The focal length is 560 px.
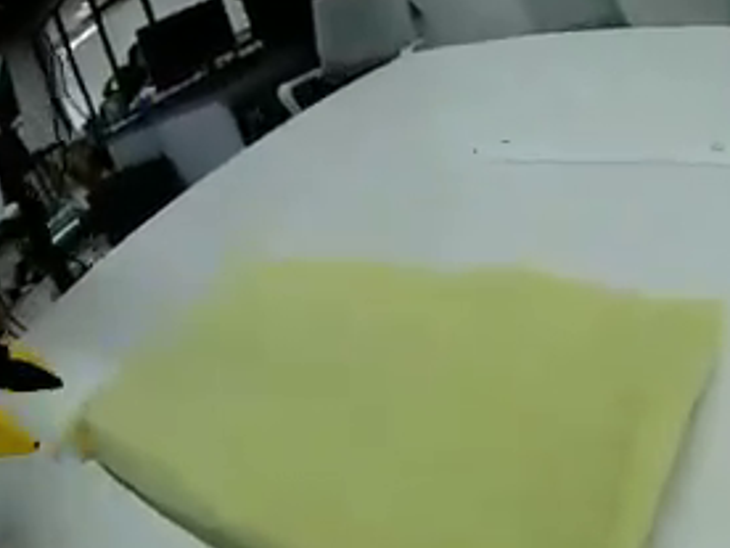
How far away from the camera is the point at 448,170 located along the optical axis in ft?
1.69

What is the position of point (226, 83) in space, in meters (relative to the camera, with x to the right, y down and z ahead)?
(-0.622, -0.807, 2.250)

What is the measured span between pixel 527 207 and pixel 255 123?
2.03m

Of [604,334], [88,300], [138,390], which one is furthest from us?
[88,300]

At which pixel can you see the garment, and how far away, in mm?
[419, 446], 246 mm

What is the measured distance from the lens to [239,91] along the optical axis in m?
2.19

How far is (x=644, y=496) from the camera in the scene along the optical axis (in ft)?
0.58

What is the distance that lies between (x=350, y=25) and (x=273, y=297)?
85.56 inches

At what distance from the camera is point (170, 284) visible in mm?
534

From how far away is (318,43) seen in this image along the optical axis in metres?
2.33

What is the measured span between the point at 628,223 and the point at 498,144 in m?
0.22

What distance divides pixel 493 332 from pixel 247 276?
0.25 metres

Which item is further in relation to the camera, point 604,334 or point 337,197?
point 337,197

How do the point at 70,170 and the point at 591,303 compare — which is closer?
the point at 591,303

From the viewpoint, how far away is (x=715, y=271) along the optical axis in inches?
10.60

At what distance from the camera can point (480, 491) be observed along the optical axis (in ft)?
0.70

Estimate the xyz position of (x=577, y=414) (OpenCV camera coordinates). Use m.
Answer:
(0.090, 0.060, 0.221)

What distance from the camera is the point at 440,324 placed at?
0.31 metres
